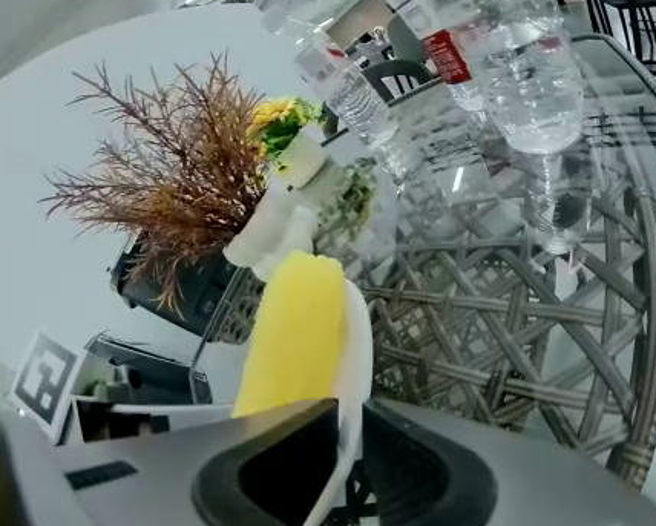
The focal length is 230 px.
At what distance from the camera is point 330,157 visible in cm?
47.6

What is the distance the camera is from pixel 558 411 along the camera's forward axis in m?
0.060

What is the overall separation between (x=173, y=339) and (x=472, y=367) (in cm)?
204.4

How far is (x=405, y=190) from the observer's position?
0.231m

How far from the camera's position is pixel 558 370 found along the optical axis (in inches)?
2.70

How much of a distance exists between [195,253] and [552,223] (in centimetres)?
30.6

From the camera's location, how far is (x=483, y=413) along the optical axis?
8.5 centimetres

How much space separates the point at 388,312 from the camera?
16.7cm

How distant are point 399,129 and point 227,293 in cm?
44.8

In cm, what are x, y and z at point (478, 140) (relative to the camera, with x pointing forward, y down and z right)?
(18.6, -12.2, 14.0)

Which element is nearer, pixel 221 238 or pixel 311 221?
pixel 221 238

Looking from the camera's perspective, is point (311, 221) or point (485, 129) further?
point (311, 221)

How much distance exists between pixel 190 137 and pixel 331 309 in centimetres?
19.1

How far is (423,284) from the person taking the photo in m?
0.156

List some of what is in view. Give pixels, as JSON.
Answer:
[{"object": "plate", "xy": [353, 364]}]

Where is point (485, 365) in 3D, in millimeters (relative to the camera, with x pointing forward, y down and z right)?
(97, 53, 82)

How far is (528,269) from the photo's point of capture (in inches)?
4.10
